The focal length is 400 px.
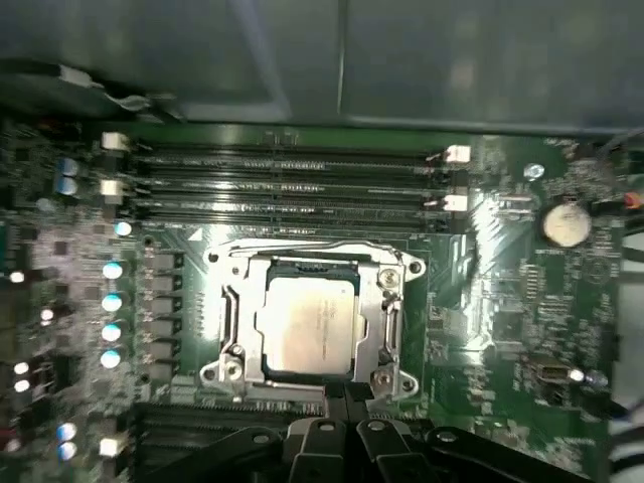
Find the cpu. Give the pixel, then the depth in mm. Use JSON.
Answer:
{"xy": [307, 322], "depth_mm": 182}

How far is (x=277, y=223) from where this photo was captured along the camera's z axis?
0.616 feet

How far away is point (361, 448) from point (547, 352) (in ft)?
0.428

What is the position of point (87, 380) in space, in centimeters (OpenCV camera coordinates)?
(-11.5, 6.6, 19.5)

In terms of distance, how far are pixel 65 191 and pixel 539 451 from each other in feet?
0.840

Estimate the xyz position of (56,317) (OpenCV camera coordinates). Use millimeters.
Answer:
(-124, 33, 186)

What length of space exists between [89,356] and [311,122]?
157 millimetres

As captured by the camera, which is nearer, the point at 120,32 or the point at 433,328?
the point at 120,32

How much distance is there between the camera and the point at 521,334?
0.616 ft

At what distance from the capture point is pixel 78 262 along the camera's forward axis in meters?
0.193

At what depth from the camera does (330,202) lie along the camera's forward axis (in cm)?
18.6

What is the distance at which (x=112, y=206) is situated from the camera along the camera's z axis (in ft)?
0.566

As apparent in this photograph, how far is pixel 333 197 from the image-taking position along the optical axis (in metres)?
0.186

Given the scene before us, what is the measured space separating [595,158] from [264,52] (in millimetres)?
159

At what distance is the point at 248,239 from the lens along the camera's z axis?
18.8 centimetres

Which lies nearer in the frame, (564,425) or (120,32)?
(120,32)

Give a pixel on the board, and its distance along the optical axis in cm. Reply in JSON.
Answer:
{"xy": [493, 312], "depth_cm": 18.8}

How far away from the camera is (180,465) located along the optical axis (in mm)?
89
